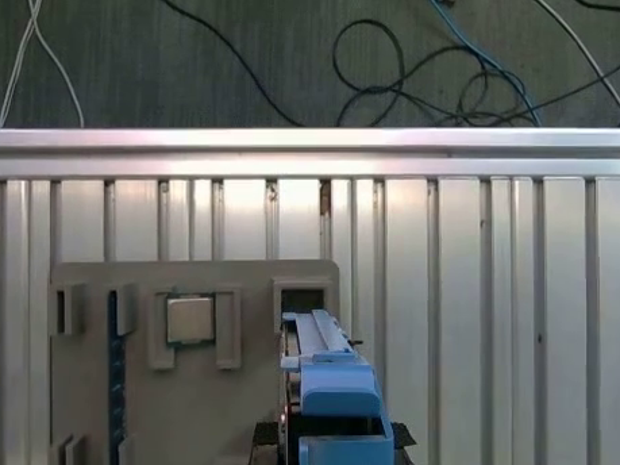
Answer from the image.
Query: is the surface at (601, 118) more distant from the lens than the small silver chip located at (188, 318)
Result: yes
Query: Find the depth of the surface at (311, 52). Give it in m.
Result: roughly 1.25 m
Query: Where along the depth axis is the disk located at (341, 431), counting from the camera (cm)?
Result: roughly 12 cm
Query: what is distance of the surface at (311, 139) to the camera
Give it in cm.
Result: roughly 40 cm
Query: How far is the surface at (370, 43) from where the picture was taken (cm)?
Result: roughly 126 cm
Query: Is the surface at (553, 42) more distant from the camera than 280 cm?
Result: no
